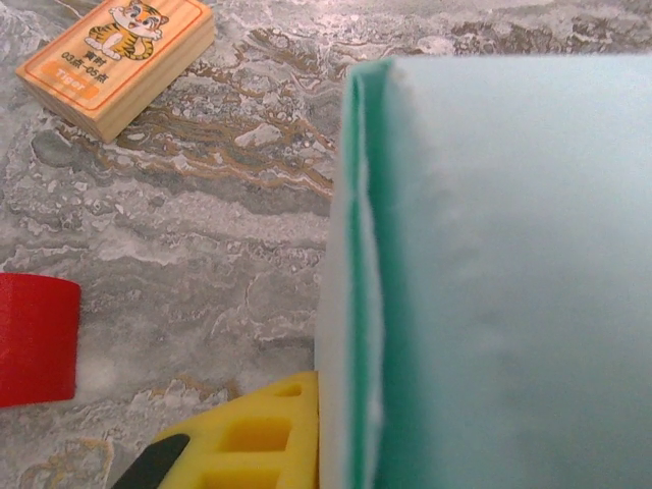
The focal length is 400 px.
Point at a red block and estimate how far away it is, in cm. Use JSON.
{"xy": [39, 306], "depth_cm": 10.1}
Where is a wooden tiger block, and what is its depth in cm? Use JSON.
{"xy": [107, 66], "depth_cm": 12.6}
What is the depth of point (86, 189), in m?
0.126
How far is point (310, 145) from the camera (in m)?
0.147
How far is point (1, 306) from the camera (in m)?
0.096
